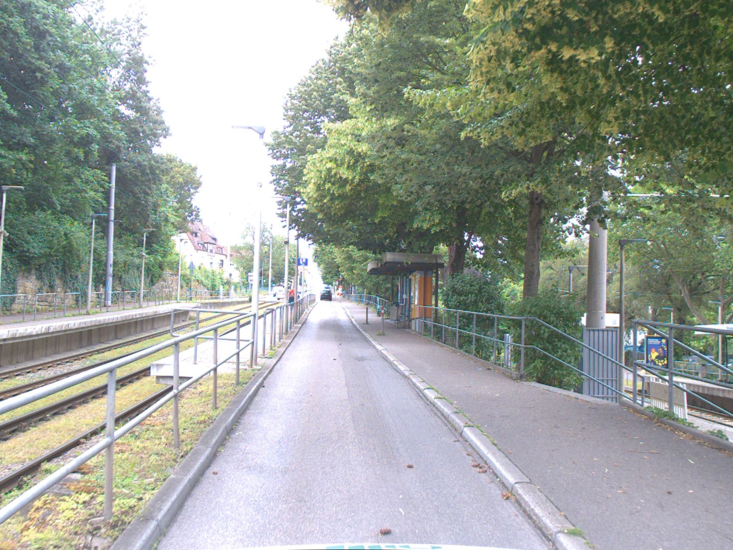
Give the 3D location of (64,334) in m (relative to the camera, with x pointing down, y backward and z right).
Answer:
(1.94, -24.98, -10.32)

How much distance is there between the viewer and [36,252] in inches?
1190

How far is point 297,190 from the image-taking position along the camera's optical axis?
2903cm

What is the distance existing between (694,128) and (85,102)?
2691 cm

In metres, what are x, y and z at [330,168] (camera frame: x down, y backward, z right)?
(-3.10, -22.50, -1.12)

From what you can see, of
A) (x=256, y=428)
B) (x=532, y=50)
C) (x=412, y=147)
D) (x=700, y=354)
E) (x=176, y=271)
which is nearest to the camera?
(x=532, y=50)

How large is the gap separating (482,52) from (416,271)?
79.1ft

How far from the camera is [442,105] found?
10.1 m

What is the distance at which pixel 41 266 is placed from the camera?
3204 cm

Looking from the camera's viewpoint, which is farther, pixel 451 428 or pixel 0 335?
pixel 0 335

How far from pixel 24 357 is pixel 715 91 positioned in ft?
70.0

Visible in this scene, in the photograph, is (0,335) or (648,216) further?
(0,335)

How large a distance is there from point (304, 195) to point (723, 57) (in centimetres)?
1848

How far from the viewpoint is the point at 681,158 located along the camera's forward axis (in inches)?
326

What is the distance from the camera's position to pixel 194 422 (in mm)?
7729

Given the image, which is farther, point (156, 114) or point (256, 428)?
point (156, 114)

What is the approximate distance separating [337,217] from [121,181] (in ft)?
78.3

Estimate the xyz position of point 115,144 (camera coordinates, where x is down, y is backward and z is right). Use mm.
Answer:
(-7140, -42090, -14447)

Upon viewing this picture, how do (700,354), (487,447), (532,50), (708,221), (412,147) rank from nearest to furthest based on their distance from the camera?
(532,50) < (487,447) < (700,354) < (708,221) < (412,147)

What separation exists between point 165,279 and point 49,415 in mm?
45370

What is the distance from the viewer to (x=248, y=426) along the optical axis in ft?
26.3

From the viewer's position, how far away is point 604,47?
16.3 ft

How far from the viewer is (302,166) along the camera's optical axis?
28452 millimetres
